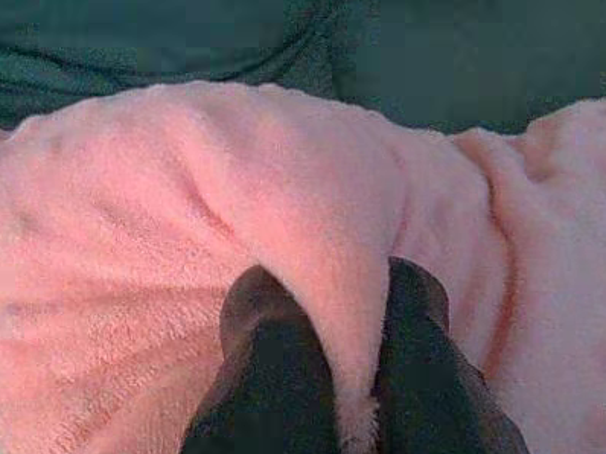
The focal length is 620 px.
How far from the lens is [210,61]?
2.215ft

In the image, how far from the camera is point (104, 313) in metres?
0.116

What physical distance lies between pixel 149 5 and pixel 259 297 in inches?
23.73

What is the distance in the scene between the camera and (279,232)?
90mm

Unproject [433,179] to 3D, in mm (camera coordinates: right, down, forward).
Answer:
(29, -10, 137)

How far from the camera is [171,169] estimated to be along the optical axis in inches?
4.66

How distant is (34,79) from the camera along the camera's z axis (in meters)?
0.594

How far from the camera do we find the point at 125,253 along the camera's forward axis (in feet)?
0.388

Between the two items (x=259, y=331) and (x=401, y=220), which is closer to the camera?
(x=259, y=331)

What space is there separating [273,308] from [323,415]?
1.9 cm

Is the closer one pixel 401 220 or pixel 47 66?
pixel 401 220

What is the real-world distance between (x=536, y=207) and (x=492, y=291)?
0.113 feet

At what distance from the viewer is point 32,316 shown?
12.2 centimetres

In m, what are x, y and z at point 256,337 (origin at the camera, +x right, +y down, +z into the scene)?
(-0.005, 0.013, 0.070)

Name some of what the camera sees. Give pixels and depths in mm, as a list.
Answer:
- pillow [255,192]: 100 mm

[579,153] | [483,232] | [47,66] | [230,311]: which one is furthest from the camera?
[47,66]

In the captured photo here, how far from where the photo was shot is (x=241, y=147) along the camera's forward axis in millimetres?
110

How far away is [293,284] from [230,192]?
30 mm
